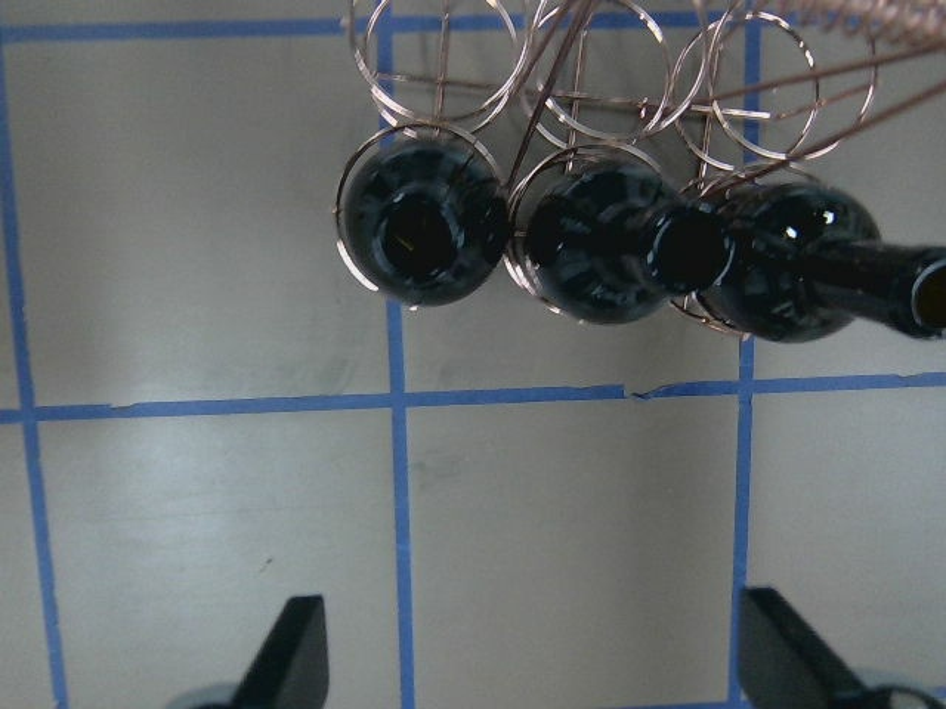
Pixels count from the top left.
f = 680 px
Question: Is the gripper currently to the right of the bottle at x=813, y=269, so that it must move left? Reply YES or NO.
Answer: NO

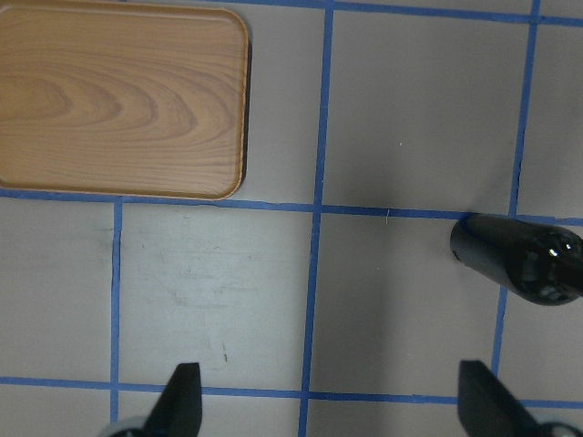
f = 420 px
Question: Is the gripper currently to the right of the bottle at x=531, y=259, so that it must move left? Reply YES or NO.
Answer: NO

